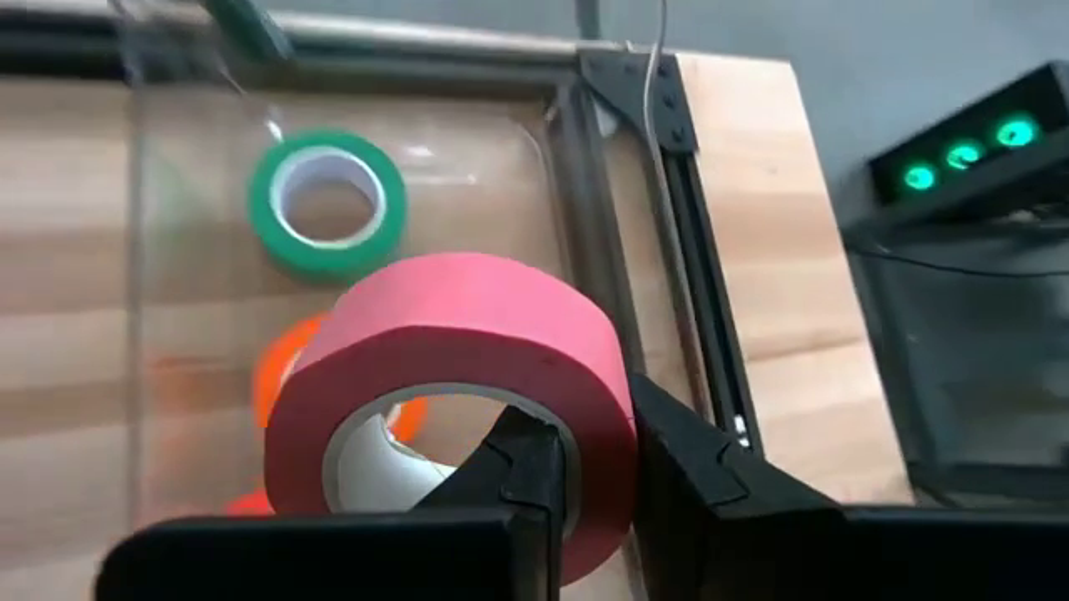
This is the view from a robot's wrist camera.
Which side of the photo, top or bottom, should a crop start from so that the green roll at (318,157) disappears before the pink tape roll at (461,318)?
top
With focus locked on the green roll at (318,157), does the pink tape roll at (461,318) sit in front of the focus or behind the focus?
in front of the focus
Which would a tape measure from the camera show a smaller reading for, the pink tape roll at (461,318) or the green roll at (318,157)?
the pink tape roll
